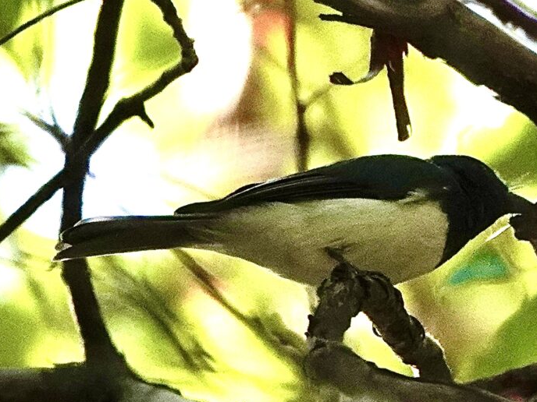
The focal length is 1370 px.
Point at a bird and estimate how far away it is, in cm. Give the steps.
Position in the image: (323, 220)
Edges: (58, 248), (526, 201)
Apparent size = √((526 - 58)² + (248 - 201)²) = 470 px
Actual size ≈ 15.2 cm
Depth = focal length × actual size / apparent size = 1370 × 15.2 / 470 = 44.3 cm
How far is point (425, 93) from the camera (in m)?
0.420
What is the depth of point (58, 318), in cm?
43.2
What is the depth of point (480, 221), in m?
0.456
